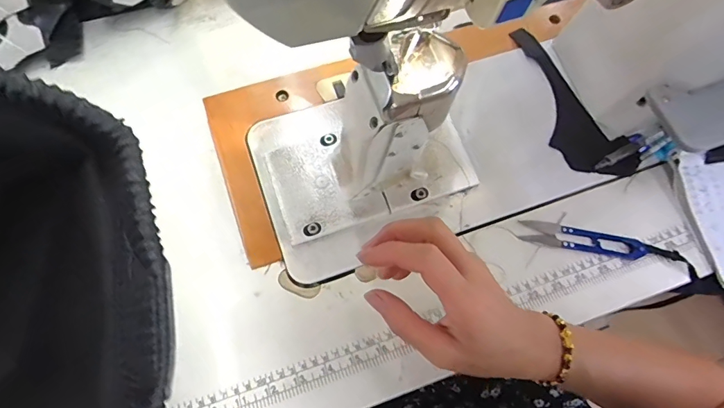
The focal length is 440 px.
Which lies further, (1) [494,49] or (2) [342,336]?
(1) [494,49]

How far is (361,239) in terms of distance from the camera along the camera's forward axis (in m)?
0.433

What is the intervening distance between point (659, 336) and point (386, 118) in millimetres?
1409

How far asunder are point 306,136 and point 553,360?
301mm

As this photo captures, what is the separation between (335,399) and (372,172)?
197 mm

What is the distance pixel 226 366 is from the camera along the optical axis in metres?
0.388

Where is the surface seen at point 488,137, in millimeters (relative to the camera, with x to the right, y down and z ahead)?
(136, -71, 468)

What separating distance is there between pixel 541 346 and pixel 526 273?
5.67 inches

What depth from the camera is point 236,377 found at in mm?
384

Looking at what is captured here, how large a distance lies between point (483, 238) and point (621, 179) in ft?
0.549

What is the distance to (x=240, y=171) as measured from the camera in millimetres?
453

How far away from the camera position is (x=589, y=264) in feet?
1.405

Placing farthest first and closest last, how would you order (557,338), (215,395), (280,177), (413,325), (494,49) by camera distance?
(494,49)
(280,177)
(215,395)
(557,338)
(413,325)

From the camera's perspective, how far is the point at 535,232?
1.451 feet

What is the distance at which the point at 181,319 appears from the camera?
40.1cm

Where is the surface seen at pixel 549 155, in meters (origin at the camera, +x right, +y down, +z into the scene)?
(0.203, -0.053, 0.471)

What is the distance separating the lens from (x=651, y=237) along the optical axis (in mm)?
442

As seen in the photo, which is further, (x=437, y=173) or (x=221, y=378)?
(x=437, y=173)

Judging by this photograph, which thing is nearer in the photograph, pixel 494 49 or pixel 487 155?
pixel 487 155

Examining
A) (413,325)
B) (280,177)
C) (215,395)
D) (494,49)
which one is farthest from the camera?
(494,49)

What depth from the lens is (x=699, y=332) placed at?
1.266 m

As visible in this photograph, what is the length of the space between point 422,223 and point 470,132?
24.3 cm

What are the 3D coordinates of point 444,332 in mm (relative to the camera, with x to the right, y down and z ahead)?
(51, 78, 267)
